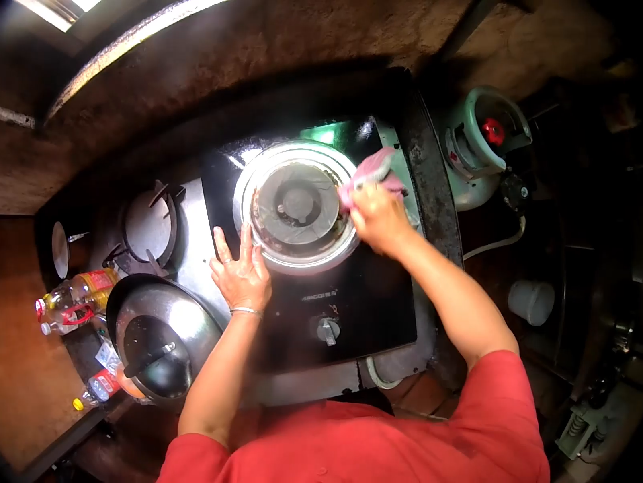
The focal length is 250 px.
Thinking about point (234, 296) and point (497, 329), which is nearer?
point (497, 329)

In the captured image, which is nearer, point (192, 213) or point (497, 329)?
point (497, 329)

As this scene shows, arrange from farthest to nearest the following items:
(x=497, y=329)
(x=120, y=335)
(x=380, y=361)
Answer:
(x=380, y=361) > (x=120, y=335) > (x=497, y=329)

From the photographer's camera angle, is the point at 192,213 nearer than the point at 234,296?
No

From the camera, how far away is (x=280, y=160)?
415mm

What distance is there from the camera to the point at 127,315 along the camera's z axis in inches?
15.37

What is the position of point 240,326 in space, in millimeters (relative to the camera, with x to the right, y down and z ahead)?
(-128, 136, 365)

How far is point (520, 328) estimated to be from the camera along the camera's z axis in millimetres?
1170

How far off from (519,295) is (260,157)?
1.36 metres

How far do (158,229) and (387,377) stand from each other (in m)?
0.67

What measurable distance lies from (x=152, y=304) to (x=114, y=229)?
10.95 inches

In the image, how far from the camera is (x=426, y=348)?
53.2 cm

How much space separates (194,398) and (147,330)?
21.6 centimetres

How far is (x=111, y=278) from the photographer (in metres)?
0.47

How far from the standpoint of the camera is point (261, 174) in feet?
1.36

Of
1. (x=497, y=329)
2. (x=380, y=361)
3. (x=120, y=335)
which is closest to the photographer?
(x=497, y=329)

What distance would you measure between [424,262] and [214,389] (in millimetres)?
342

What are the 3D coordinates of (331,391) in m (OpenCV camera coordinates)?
(0.031, 0.368, 0.529)

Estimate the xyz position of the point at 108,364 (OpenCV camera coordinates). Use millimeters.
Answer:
(-600, 356, 442)

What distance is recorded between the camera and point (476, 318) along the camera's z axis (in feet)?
0.89

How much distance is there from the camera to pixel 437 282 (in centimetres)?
31.1

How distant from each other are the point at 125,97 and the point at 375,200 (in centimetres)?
41.3

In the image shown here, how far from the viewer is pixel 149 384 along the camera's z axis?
406 millimetres
